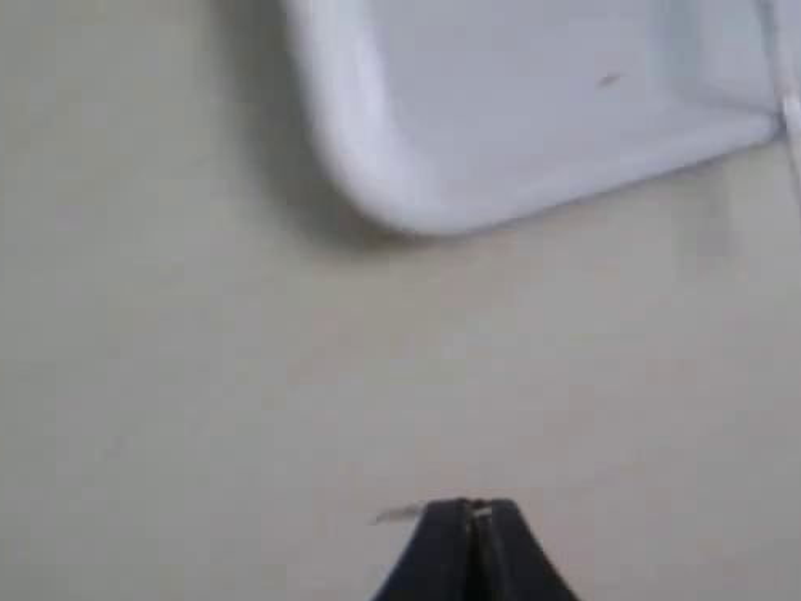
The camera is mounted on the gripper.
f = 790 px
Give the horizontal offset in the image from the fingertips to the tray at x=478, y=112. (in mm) right: 2 mm
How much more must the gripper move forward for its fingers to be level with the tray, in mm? 103 mm
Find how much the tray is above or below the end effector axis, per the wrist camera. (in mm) up: 58 mm
